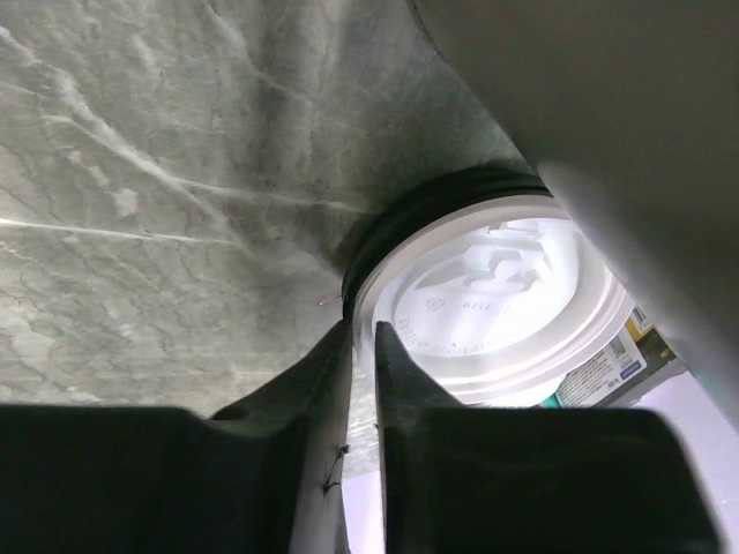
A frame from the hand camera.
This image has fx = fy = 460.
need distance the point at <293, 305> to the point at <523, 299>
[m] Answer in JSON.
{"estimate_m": 0.087}
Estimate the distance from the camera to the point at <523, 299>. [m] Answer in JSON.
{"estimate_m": 0.171}
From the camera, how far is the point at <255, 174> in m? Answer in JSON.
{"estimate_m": 0.118}
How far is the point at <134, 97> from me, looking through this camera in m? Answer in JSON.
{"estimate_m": 0.092}
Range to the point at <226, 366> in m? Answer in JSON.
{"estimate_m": 0.194}
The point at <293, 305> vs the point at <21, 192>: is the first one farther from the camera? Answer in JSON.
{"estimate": true}
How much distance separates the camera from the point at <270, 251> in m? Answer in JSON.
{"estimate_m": 0.144}
